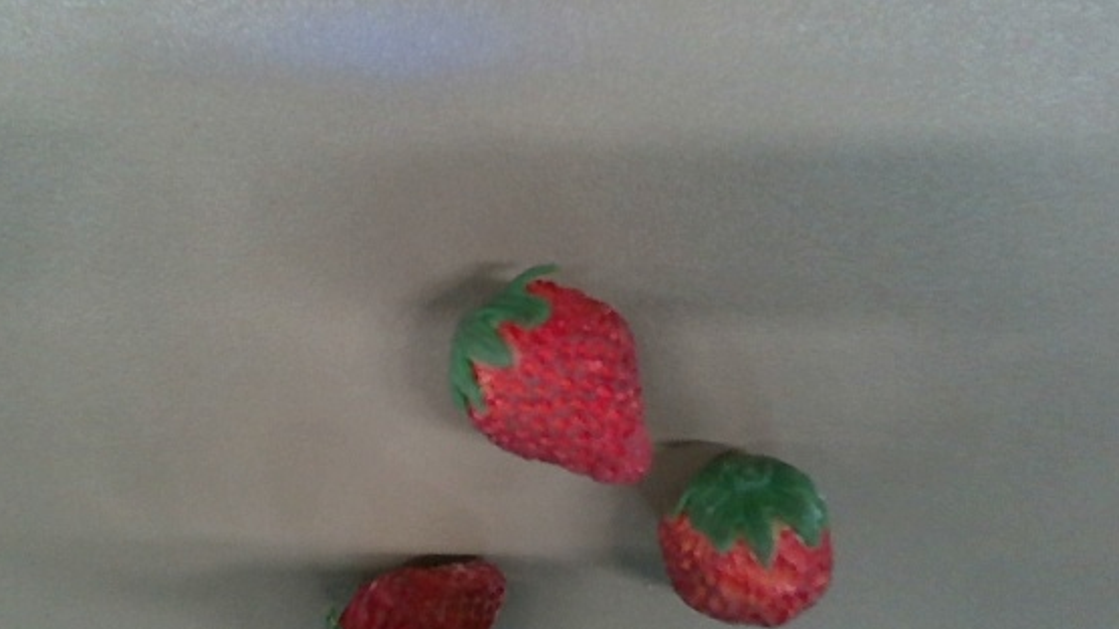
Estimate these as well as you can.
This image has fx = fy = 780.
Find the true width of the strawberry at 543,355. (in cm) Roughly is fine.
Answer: Close to 4 cm.
